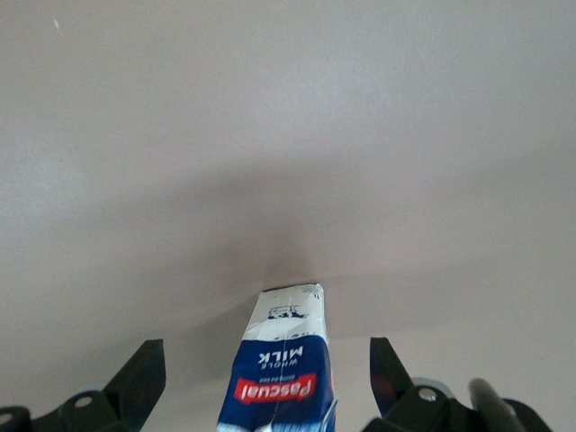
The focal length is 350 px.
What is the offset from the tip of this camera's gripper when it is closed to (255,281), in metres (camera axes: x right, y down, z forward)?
(-0.029, 0.012, 0.229)

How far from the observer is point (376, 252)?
38.7cm

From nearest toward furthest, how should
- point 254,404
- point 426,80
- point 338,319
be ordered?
point 254,404 < point 426,80 < point 338,319

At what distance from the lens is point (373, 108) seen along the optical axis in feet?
1.157

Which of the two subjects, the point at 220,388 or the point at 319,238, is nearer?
the point at 319,238

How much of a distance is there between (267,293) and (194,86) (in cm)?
22.7

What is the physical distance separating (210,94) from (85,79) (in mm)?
125

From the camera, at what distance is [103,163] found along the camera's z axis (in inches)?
14.28

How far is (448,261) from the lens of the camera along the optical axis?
15.35 inches

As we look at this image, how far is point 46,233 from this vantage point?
1.243 feet

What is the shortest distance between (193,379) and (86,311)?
5.85 inches

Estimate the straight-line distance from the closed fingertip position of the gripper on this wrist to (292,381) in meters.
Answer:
0.066

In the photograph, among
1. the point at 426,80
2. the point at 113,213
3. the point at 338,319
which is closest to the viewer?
the point at 426,80

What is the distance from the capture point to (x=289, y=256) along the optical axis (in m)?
0.387

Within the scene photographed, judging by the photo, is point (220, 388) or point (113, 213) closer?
point (113, 213)

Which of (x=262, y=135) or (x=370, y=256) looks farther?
(x=370, y=256)

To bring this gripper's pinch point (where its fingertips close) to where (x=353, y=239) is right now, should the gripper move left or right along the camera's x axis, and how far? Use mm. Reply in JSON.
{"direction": "right", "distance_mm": 80}

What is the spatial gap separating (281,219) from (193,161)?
110mm

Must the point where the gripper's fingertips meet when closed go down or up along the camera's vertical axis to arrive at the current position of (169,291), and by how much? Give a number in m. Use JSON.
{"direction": "down", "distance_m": 0.024}

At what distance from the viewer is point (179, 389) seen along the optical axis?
0.424m

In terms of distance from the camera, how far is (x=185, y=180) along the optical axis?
1.206ft

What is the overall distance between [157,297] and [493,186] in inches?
15.38

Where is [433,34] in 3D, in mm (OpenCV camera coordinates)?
(140, -179, 337)

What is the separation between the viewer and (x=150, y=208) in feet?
1.226

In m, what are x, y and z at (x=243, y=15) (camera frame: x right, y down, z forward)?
(-0.045, -0.194, 0.333)

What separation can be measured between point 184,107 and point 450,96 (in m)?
0.270

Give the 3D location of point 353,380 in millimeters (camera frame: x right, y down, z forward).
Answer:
(77, 199, 423)
